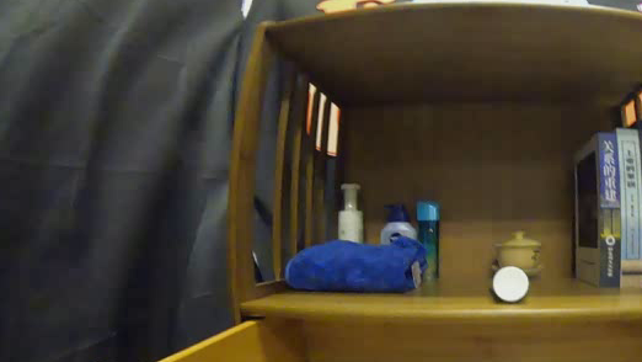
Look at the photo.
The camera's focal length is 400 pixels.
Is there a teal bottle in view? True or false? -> true
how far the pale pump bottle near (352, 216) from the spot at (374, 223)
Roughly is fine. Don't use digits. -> six centimetres
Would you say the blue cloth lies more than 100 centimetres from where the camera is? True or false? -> false
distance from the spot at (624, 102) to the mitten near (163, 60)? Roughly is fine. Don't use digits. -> no mitten in this image
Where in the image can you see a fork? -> not in frame
